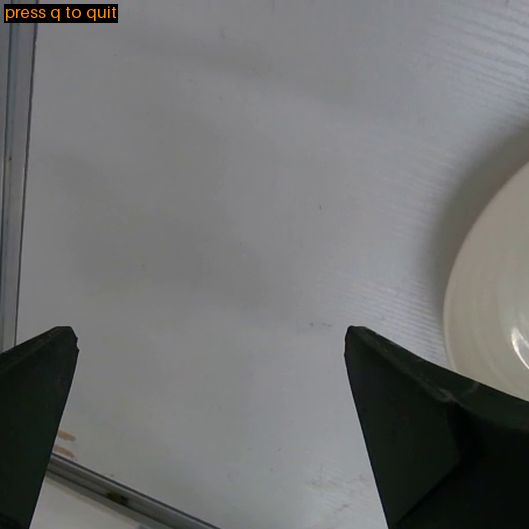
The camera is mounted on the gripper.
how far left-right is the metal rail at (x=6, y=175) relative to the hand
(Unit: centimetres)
left 14.2cm
